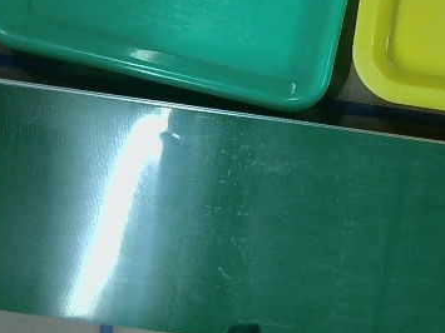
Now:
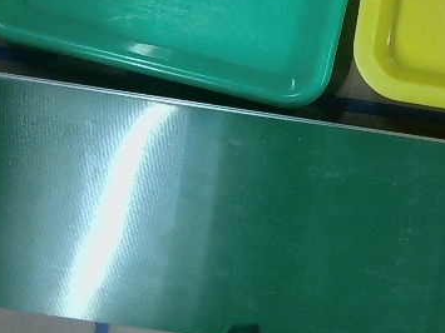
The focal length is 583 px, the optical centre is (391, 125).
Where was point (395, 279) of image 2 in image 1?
[396, 279]
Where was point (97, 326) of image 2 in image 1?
[101, 329]
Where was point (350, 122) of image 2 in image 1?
[350, 124]
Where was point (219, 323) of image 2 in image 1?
[223, 324]
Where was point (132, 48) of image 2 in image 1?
[134, 54]
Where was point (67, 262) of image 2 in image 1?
[72, 265]
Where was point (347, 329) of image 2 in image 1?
[349, 329]
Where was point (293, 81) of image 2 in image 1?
[294, 86]
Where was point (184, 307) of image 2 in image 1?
[188, 309]
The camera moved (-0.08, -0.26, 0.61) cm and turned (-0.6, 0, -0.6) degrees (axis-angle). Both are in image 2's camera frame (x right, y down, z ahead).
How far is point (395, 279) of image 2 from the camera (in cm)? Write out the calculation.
Same point in image 1: (396, 279)
Lens distortion: small
Corrected for the turn = (396, 279) rotated by (0.6, 0, 0.6) degrees = (394, 273)
Parallax in y = 273 - 279 = -6 px, too small to triangulate
Estimated depth ~ 37.7 cm
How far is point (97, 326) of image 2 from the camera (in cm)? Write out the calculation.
Same point in image 1: (101, 329)
Lens distortion: small
Corrected for the turn = (101, 329) rotated by (0.6, 0, 0.6) degrees = (100, 319)
Parallax in y = 319 - 326 = -7 px, too small to triangulate
Estimated depth ~ 45.0 cm
